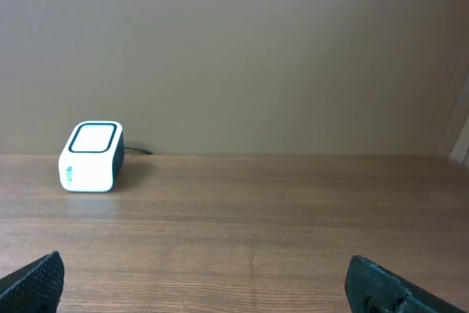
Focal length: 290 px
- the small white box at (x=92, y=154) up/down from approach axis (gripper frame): 12 cm down
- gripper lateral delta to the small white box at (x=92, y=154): 19 cm left
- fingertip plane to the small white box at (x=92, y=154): 37 cm
